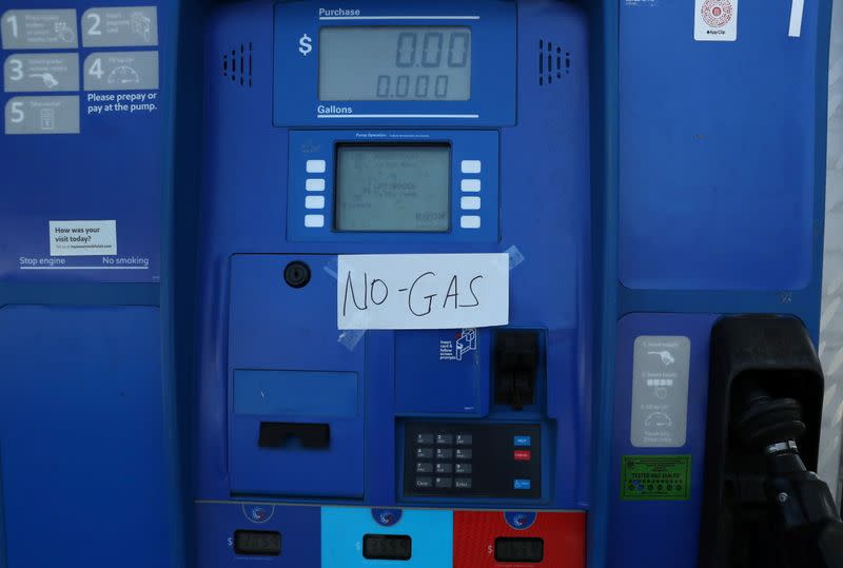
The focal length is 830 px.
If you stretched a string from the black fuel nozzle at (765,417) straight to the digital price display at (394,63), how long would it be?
62 centimetres.

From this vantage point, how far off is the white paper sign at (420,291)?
102 centimetres.

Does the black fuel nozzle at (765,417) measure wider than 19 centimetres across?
No.

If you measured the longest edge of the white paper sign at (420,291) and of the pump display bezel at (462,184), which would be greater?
The pump display bezel.

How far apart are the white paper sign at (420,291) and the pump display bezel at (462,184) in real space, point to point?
14 centimetres.

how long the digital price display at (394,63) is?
19 centimetres.

